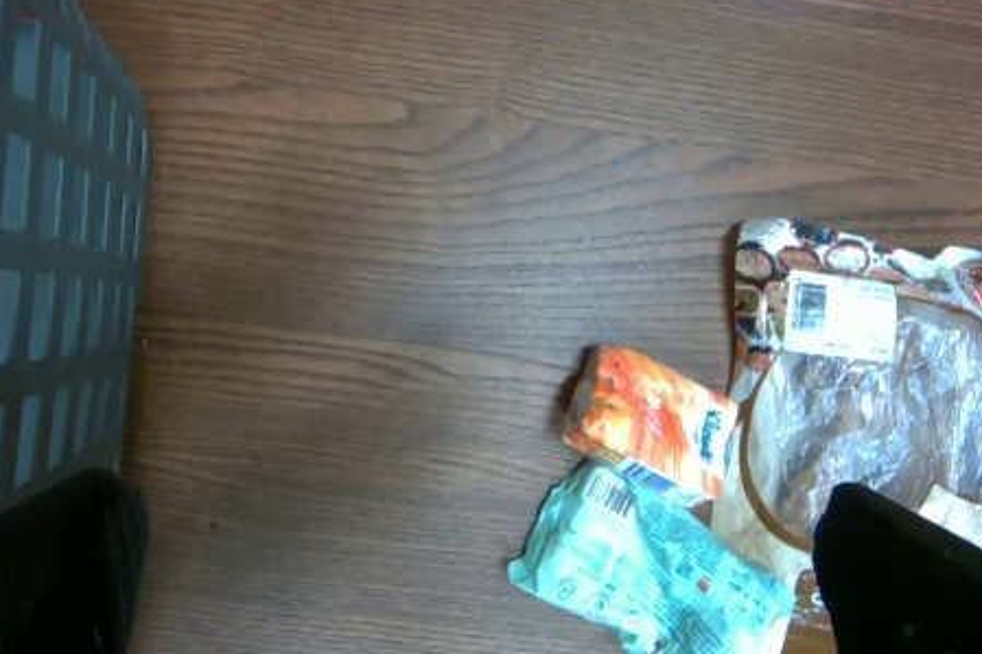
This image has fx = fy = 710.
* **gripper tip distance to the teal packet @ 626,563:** 274 millimeters.
